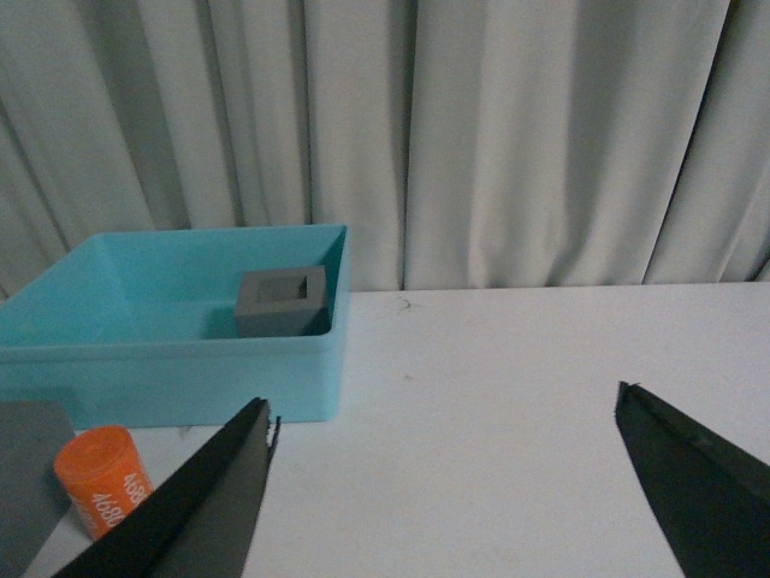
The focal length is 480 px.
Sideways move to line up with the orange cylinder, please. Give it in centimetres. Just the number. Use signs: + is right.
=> -19.0
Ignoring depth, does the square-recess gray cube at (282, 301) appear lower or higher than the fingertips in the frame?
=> higher
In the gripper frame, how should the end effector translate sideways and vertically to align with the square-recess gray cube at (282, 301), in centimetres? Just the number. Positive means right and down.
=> (-11.4, 17.9)
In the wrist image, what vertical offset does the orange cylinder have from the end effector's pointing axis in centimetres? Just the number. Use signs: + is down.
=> 17.8
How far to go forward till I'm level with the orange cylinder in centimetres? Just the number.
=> 12.9
